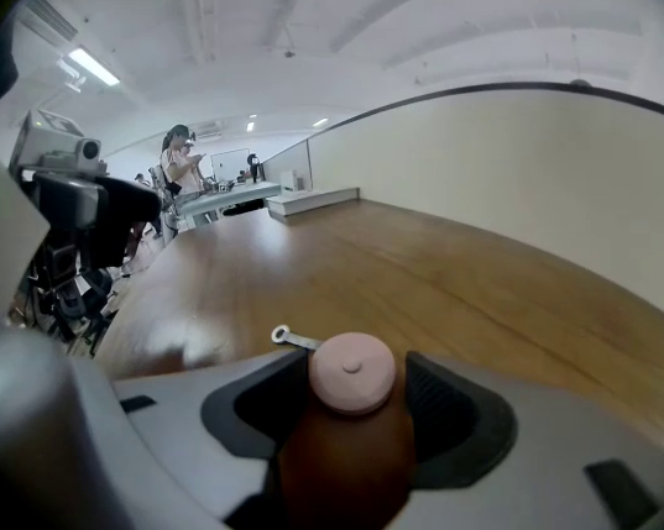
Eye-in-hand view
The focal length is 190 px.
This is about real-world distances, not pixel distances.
How long would a straight line from the spot at pixel x=392, y=372 to the spot at pixel x=315, y=404 be? Around 46 mm, point to point.
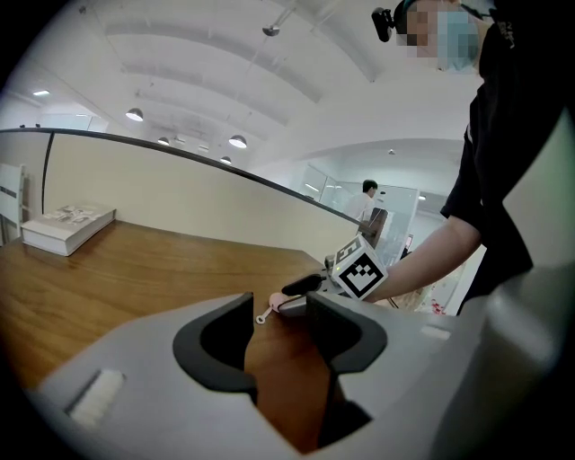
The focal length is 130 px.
How long would a straight line from the spot at pixel x=393, y=251 to the spot at pixel x=384, y=126 be? Around 2731 mm, point to point.
